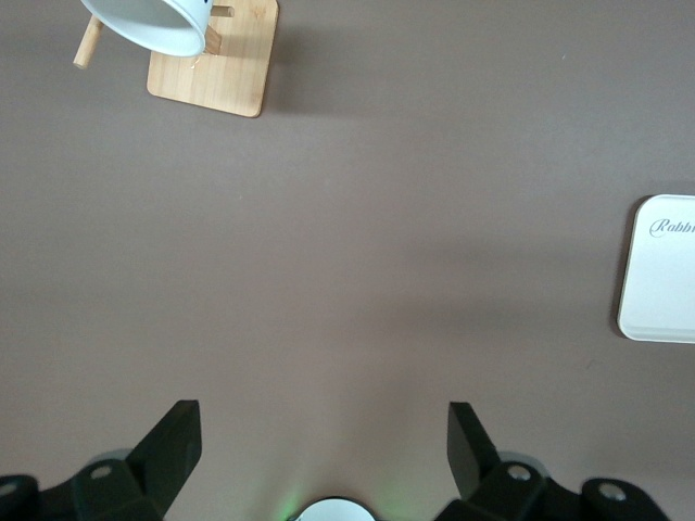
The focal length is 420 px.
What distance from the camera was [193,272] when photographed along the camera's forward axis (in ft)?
2.115

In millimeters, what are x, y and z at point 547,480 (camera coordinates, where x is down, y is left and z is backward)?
(53, -48, -103)

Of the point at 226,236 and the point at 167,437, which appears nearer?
the point at 167,437

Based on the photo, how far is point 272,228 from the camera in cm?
63.0

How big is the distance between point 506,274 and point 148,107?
581 millimetres

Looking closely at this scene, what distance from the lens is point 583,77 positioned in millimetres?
582

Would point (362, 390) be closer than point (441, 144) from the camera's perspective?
No

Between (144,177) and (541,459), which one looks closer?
(144,177)

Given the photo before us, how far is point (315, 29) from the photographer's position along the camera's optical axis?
0.580 metres

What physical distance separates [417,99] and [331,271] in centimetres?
27.8

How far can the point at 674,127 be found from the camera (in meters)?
0.591

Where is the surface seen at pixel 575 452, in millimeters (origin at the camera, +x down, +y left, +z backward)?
(307, -368, -686)

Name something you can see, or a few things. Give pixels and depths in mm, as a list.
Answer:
- peg board (217,64): 587 mm
- cup (147,23): 360 mm
- tray (660,272): 627 mm

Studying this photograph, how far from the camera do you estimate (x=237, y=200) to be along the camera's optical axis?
2.047 ft

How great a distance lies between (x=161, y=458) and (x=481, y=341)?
1.959 feet

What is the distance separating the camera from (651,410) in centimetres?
67.0

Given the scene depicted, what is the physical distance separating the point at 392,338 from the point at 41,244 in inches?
22.03

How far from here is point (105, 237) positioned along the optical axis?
25.09 inches
